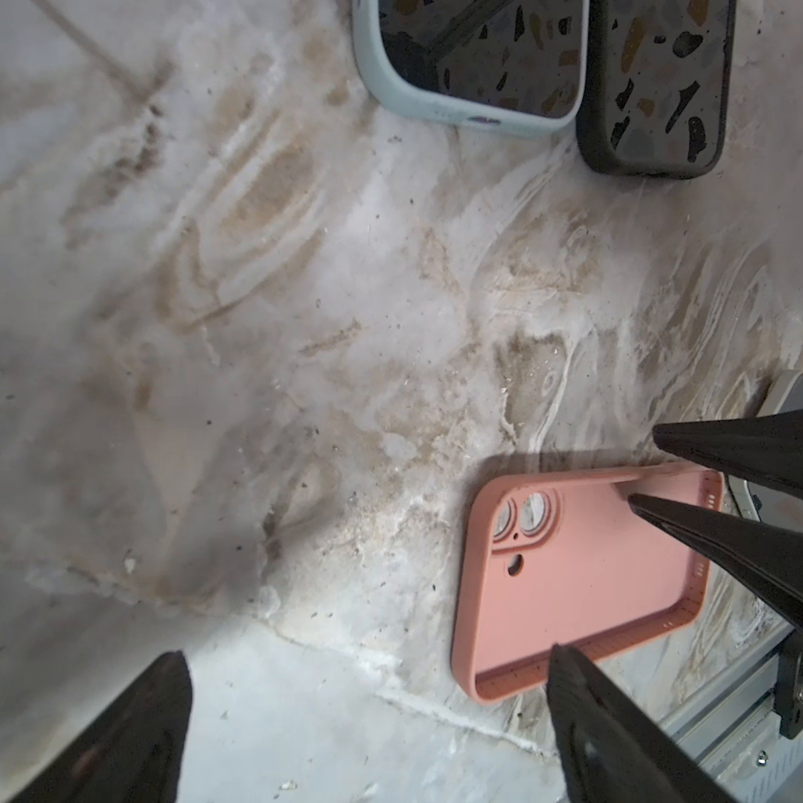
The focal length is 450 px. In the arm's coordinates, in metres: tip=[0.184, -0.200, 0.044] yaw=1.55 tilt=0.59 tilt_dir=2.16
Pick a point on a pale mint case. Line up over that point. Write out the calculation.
Pale mint case: pixel (481, 62)
Spot straight below the gripper: (302, 600)
Error right in the picture ≈ 0.048 m
Error up in the picture ≈ 0.135 m
Picture right, in the arm's axes = (cos(yaw), sin(yaw)) = (cos(1.55), sin(1.55)) = (0.021, 1.000)
Picture up, in the arm's axes = (-sin(yaw), cos(yaw)) = (-1.000, 0.021)
Move = error right × picture right + error up × picture up = 0.048 × (0.021, 1.000) + 0.135 × (-1.000, 0.021) = (-0.134, 0.051) m
Target = tip + move = (0.184, -0.200) + (-0.134, 0.051) = (0.050, -0.149) m
Length of the move = √((-0.134)² + 0.051²) = 0.143 m
Already lined up (within 0.02 m)? 0.143 ≥ 0.02, so no
